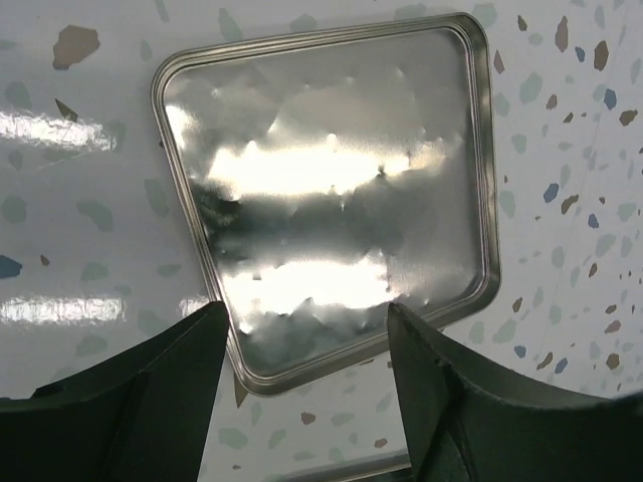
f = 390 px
Q1. In this picture, how far from the camera is the spot at pixel (400, 450) in cm?
A1. roughly 28.7 centimetres

Q2. Which one's further back, the spot at pixel (308, 191) or the spot at pixel (360, 465)?
A2. the spot at pixel (360, 465)

Q3. Please compare the spot at pixel (284, 176) and the spot at pixel (497, 326) and say which is nearer to the camera.
A3. the spot at pixel (284, 176)

